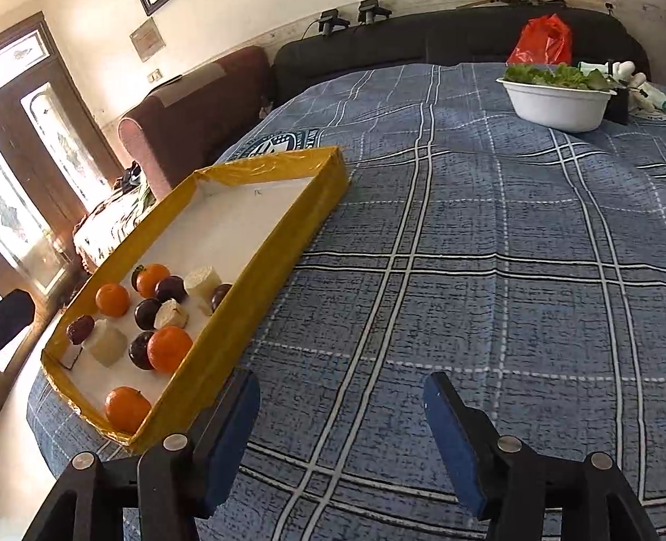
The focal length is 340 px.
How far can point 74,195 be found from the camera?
239.9 cm

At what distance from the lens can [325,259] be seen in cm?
26.5

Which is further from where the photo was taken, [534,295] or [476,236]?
[476,236]

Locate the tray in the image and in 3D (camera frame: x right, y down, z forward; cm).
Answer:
[289, 245], at (-3.3, -1.9, 25.5)

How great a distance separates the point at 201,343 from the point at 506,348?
174 mm

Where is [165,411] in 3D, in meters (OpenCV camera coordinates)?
(-0.094, 0.077, 0.158)

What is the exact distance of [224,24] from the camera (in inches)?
63.12

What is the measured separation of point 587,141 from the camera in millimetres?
267

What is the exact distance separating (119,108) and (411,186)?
3.242 m

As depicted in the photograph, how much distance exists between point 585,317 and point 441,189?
0.174 m

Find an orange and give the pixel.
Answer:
[126,406]

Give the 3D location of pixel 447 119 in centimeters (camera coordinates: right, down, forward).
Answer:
(14.2, -19.1, 37.3)

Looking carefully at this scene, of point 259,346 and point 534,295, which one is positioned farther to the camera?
point 259,346

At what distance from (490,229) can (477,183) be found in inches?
2.62

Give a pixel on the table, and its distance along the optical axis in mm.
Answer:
(508,296), 188 mm

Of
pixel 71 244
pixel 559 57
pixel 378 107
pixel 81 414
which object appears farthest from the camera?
pixel 71 244

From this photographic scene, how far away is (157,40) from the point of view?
1.769 m

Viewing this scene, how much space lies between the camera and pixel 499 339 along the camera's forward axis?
16.8 centimetres

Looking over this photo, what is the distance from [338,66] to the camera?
1.393 meters

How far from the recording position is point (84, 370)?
258 mm
